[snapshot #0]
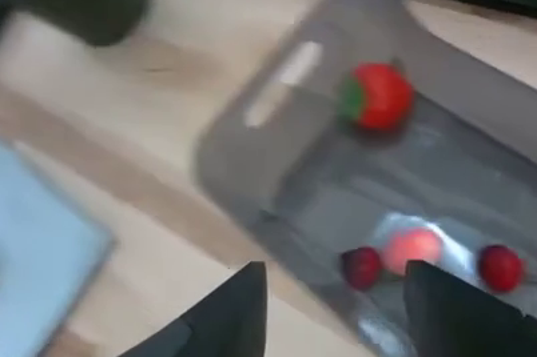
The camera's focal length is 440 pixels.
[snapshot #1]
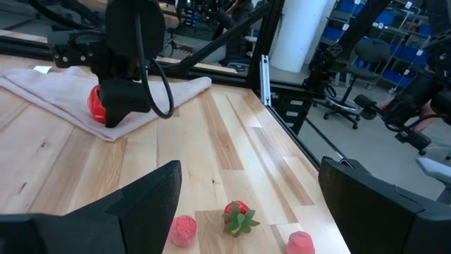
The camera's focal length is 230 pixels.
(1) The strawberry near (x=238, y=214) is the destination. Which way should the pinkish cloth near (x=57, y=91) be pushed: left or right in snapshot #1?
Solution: right
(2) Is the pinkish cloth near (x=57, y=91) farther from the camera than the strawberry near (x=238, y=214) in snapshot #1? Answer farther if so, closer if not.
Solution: farther
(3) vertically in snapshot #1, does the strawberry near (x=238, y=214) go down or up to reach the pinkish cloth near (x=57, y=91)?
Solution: up
